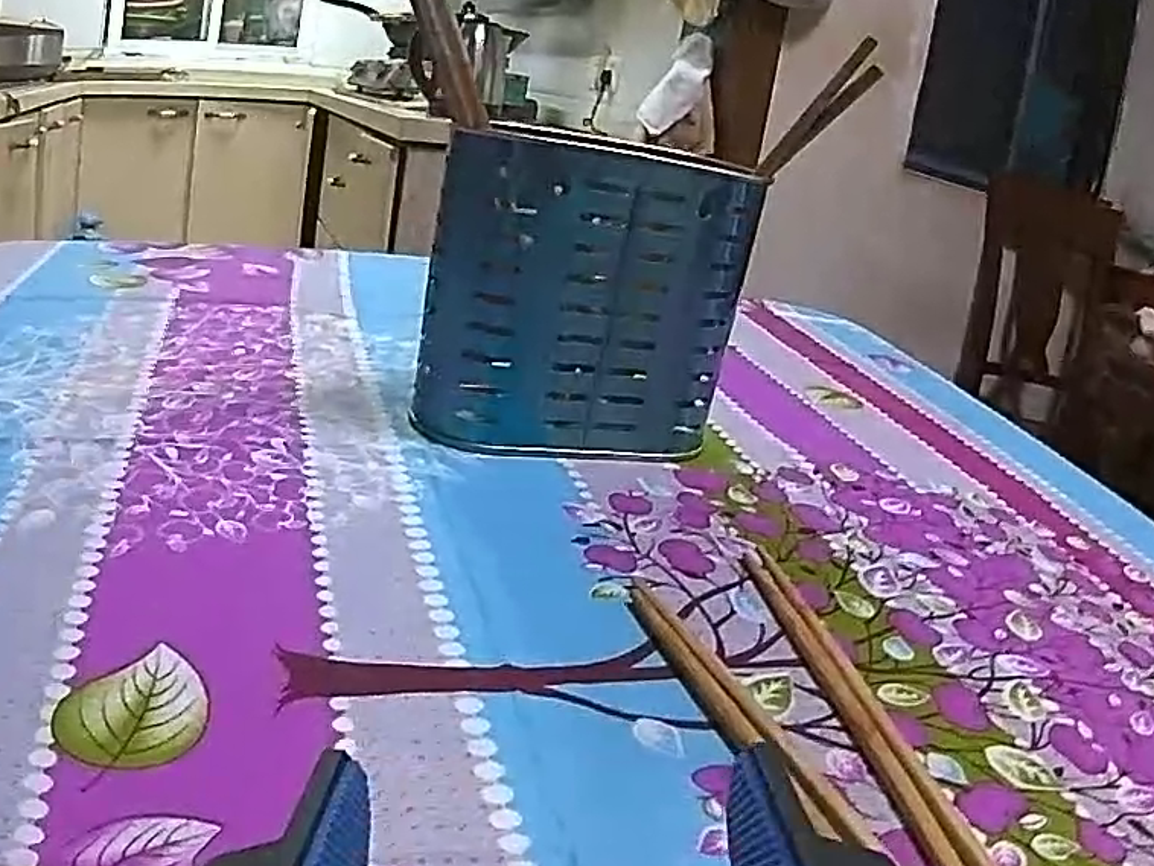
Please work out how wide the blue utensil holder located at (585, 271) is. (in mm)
~141 mm
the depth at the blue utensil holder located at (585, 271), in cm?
~39.5 cm
